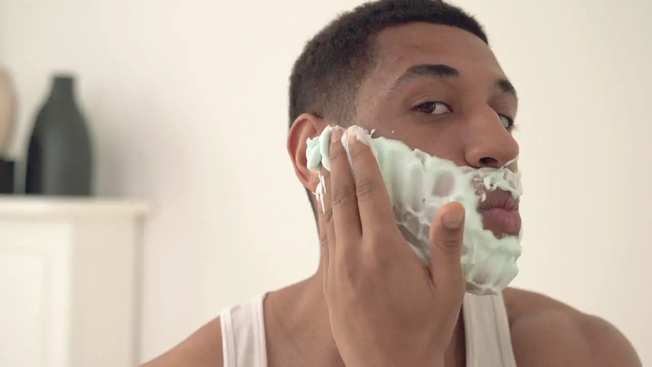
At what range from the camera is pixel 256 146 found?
127cm

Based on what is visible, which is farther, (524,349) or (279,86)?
(279,86)

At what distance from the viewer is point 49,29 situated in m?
1.59

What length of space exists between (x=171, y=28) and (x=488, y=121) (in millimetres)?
1042

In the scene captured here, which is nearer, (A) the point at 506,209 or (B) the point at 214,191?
(A) the point at 506,209

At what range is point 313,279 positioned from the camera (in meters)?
0.83

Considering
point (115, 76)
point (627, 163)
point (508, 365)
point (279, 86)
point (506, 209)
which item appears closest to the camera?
point (506, 209)

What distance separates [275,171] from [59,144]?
56 cm

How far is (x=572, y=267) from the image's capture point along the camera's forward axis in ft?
3.27

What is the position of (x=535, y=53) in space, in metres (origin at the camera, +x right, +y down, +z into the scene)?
(0.40, -0.25, 1.01)

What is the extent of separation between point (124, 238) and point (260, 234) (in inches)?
15.4

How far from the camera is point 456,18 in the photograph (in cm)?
73

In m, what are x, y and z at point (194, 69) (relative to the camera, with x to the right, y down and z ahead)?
(-0.33, -0.29, 1.35)

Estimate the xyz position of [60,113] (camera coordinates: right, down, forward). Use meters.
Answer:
(-0.67, -0.18, 1.35)

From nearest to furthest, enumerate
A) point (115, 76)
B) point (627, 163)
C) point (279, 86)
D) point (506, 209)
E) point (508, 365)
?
point (506, 209), point (508, 365), point (627, 163), point (279, 86), point (115, 76)

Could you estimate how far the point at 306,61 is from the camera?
84cm

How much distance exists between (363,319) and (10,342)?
1208mm

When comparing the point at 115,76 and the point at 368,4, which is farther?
the point at 115,76

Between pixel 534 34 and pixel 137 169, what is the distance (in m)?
1.03

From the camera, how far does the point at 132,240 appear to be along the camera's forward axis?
1418 millimetres

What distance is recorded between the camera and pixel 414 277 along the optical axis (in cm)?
49

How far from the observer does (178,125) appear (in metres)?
1.38

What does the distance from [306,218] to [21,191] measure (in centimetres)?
84
